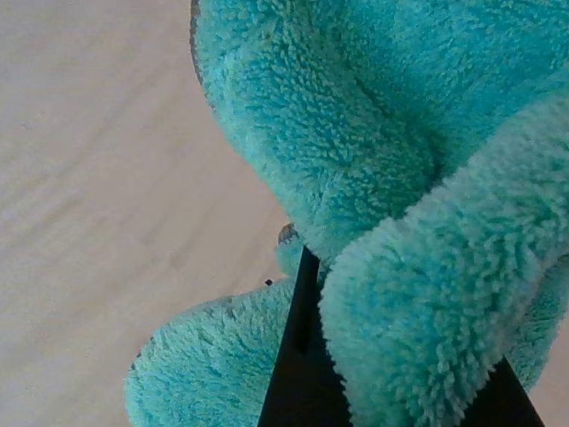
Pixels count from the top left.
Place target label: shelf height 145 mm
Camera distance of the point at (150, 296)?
248 mm
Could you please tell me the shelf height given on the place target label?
145 mm
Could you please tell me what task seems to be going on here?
The gripper seems to be picking up or handling a fluffy cloth.
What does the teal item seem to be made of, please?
Soft, fluffy fabric, possibly microfibre
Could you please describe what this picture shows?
A fluffy teal cloth is bunched up around dark gripper fingers above a pale, smooth surface with a faint wood-like grain.
